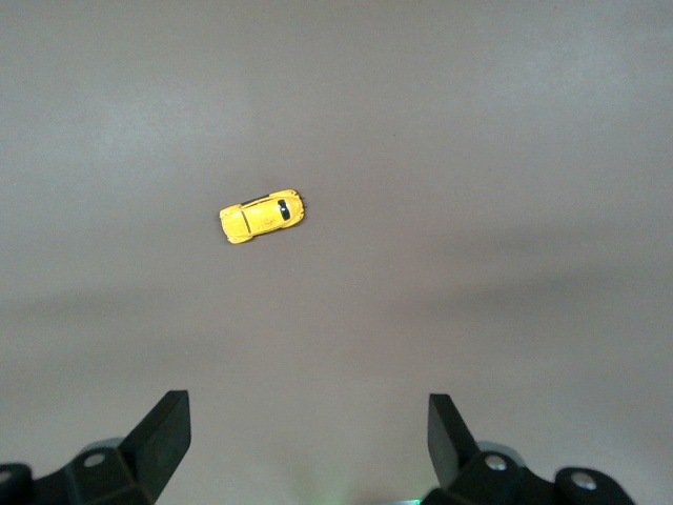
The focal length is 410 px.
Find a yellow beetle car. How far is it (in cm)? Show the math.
Pixel: (277, 210)
Endpoints: (223, 228), (302, 202)
Apparent span = √((302 − 223)² + (228 − 202)²) = 83 px
Real span ≈ 10.5 cm
Distance = focal length × real span / apparent span = 410 × 10.5 / 83 = 51.9 cm
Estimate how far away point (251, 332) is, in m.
0.571
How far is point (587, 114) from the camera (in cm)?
49.8
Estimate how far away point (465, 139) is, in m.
0.507
